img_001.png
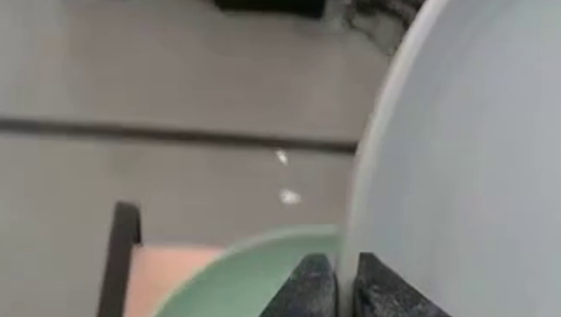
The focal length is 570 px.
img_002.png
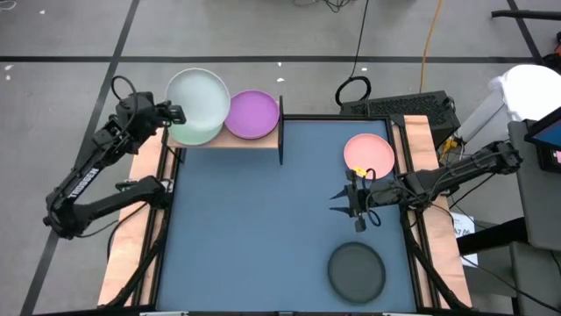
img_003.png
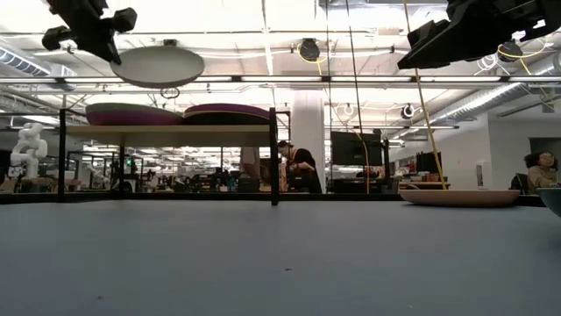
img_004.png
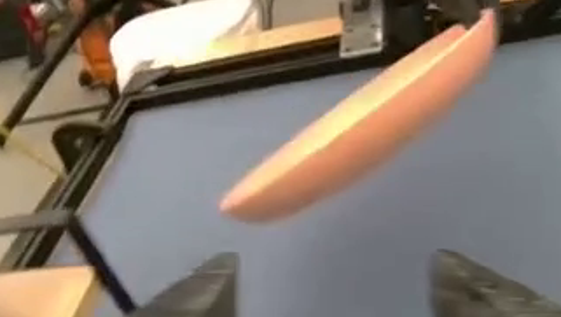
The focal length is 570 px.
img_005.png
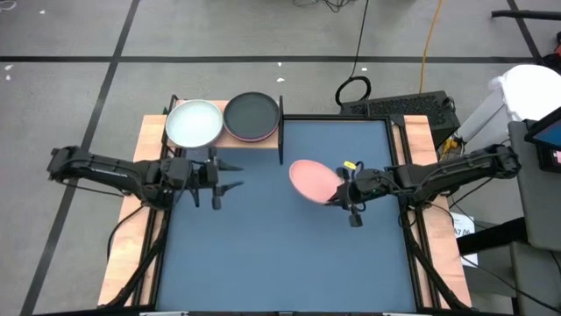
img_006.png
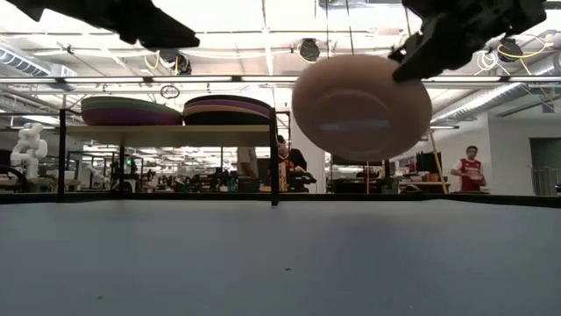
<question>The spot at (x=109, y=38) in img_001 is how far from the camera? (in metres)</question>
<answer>2.06</answer>
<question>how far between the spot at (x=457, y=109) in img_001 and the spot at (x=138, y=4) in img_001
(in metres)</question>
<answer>2.28</answer>
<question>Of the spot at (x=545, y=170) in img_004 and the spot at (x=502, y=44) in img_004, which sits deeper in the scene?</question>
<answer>spot at (x=502, y=44) in img_004</answer>
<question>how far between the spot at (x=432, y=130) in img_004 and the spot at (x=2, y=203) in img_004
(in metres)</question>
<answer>2.28</answer>
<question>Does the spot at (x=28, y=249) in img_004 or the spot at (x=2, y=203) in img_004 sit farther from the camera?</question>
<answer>spot at (x=2, y=203) in img_004</answer>
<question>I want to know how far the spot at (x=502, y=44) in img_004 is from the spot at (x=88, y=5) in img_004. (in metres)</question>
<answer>2.48</answer>
